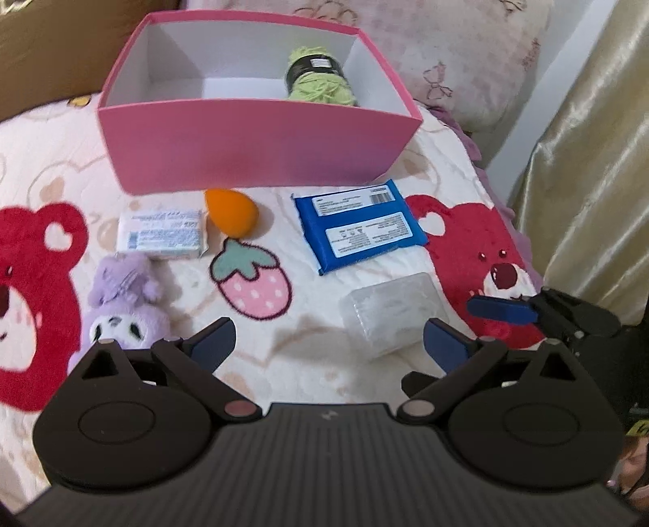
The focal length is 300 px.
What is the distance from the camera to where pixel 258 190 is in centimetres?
29.4

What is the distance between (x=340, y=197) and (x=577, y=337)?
0.244 meters

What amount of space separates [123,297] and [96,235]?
91mm

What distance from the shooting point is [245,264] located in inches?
10.05

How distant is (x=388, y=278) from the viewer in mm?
290

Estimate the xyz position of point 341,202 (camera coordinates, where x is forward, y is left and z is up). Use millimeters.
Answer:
(299, -14, 48)

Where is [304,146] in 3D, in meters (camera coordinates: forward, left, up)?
(0.256, 0.021, 0.091)

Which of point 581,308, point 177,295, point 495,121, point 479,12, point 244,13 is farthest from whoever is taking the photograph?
point 495,121

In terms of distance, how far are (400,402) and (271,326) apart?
12.8cm

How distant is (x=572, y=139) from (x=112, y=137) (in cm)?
74.4

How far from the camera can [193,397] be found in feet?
0.213

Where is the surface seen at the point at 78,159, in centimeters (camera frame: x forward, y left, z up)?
(23.8, 27.4, 10.0)

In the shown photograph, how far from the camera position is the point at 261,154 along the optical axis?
25.1cm

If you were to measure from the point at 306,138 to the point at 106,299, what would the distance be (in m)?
0.207

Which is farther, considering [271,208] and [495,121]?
[495,121]

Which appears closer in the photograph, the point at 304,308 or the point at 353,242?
the point at 304,308

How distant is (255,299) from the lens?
24.3cm

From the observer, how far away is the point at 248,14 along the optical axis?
0.900 feet

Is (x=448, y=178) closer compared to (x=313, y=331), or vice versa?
(x=313, y=331)

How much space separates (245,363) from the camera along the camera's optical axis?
21.6cm

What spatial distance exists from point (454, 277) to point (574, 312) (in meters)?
0.160

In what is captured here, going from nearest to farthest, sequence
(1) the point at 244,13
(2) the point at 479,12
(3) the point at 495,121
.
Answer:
(1) the point at 244,13 < (2) the point at 479,12 < (3) the point at 495,121

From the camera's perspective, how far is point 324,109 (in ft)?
0.723
